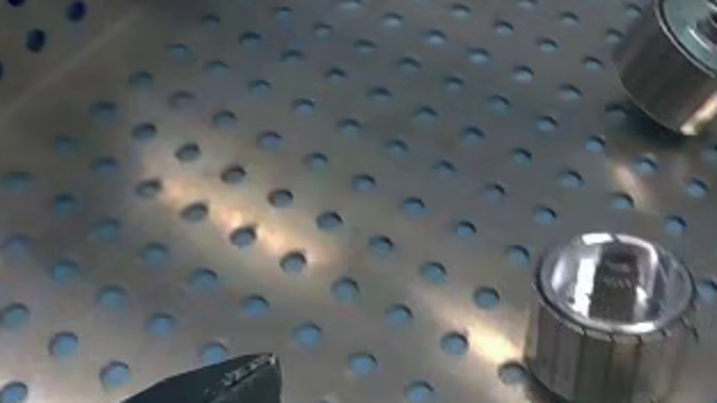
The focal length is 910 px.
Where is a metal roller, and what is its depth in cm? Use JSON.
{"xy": [610, 333], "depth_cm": 19.2}
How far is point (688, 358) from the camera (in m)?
0.228
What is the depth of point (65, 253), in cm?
22.9
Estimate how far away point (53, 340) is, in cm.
21.5
